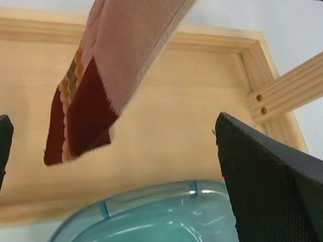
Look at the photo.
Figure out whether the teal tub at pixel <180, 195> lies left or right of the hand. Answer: right
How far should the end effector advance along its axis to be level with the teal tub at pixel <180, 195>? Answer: 4.7 centimeters
